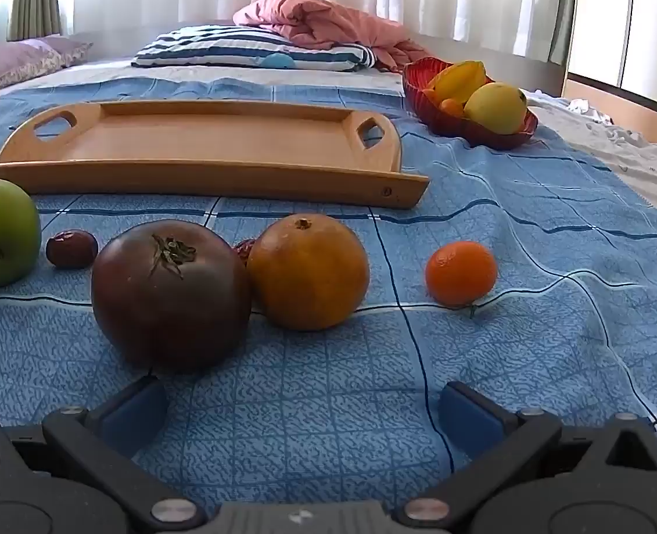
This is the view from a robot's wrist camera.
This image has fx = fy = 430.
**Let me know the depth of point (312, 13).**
Around 106.7 centimetres

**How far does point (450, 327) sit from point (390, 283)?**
Around 4.3 centimetres

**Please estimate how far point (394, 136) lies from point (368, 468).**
Around 29.3 centimetres

